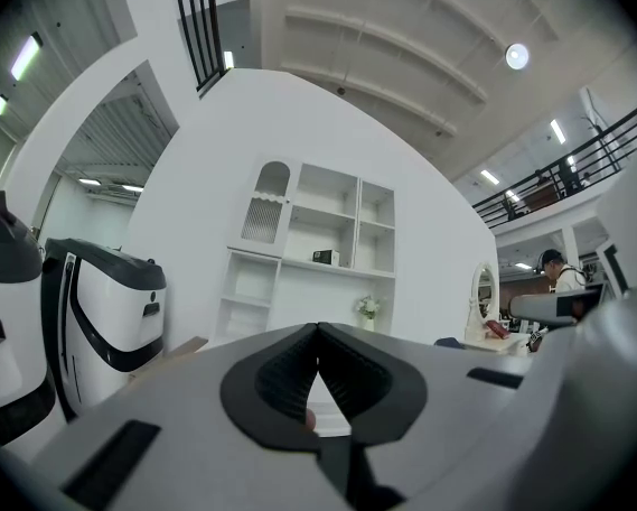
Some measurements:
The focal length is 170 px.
**Tell me which of the surface at <387, 377> and the surface at <451, 203> sits nearer to the lens.**
the surface at <387, 377>

**What's the z-distance of the surface at <316, 284> from the camera?**
~1.14 meters

**Which one is closer to the lens, the surface at <465, 163> or the surface at <267, 120>, in this image?**
the surface at <267, 120>

**Estimate how far from the lens the surface at <377, 99> is.**
~2.23 meters

**What distance is the surface at <382, 288> from the camera at?**
~1.11 meters

**how far the surface at <465, 163> from the surface at <451, 203>**
~2.87 meters

